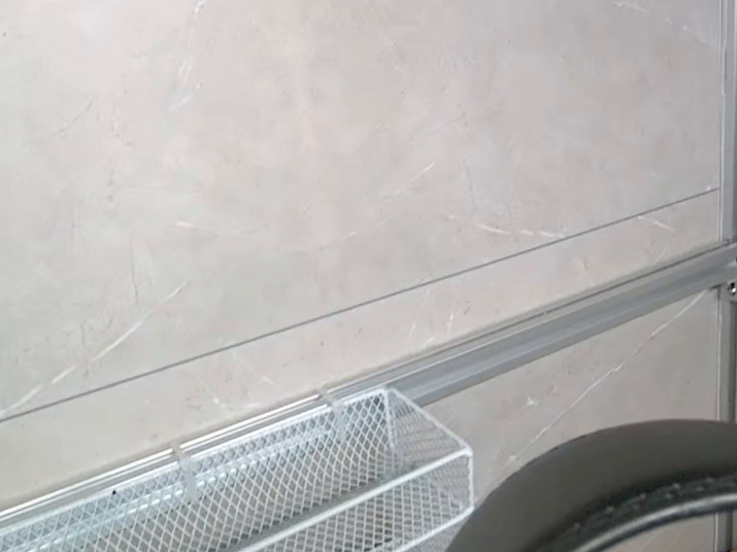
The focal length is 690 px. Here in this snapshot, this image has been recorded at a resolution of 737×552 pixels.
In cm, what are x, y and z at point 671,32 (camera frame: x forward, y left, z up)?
(60.7, -26.5, 19.4)

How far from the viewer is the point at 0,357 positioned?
406 millimetres

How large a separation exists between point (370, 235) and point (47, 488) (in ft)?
0.846

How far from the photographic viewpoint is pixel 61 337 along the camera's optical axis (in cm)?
41.9

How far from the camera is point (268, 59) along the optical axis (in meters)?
0.453

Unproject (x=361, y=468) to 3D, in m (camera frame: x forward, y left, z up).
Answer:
(0.488, 0.003, -0.130)

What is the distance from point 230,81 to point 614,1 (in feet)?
1.064

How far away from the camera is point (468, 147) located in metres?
0.530

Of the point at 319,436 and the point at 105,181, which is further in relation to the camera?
the point at 319,436

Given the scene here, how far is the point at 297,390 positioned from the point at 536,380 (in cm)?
22.4

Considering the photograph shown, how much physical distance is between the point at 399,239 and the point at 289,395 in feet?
0.435

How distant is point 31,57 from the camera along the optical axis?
0.396 metres

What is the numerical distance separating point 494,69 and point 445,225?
0.112 m

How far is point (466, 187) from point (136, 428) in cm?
28.4

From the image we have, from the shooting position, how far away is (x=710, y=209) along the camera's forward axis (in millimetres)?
665

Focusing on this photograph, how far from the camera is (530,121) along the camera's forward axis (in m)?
0.552

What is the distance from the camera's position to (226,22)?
1.442ft

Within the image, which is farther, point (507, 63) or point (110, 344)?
point (507, 63)

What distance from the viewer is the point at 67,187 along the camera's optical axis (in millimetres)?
411

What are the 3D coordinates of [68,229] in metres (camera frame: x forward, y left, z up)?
(0.413, 0.167, 0.022)

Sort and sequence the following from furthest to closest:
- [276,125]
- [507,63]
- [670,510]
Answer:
[507,63], [276,125], [670,510]

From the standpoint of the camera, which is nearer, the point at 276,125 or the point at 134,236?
the point at 134,236

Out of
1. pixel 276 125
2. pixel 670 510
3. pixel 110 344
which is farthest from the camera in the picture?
pixel 276 125
